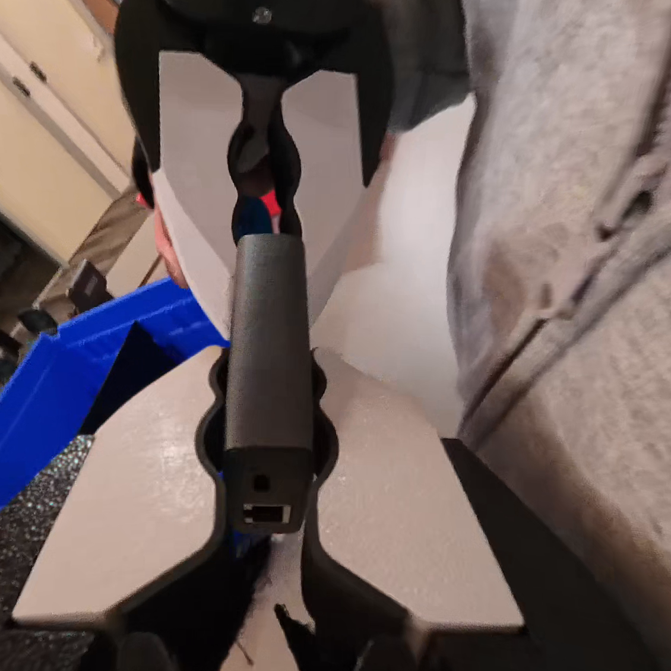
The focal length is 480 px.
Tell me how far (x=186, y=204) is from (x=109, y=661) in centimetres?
12.2

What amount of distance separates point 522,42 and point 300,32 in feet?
0.223

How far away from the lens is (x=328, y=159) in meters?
0.163

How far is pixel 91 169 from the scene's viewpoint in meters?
4.409

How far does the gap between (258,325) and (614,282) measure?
0.065 m

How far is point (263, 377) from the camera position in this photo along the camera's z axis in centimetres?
9.3

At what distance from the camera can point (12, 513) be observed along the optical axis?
67mm

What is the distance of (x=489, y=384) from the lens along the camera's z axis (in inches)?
5.50

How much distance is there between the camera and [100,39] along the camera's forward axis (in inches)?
186.23

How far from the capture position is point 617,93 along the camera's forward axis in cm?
10.9

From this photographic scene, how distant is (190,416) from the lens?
3.70 inches

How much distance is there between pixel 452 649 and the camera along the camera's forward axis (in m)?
0.059

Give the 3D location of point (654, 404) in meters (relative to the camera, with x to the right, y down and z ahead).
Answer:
(0.049, 0.012, 0.084)

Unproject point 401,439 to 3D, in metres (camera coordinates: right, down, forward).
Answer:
(0.012, 0.021, 0.096)

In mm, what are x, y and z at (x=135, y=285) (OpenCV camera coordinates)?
(-321, -75, 730)
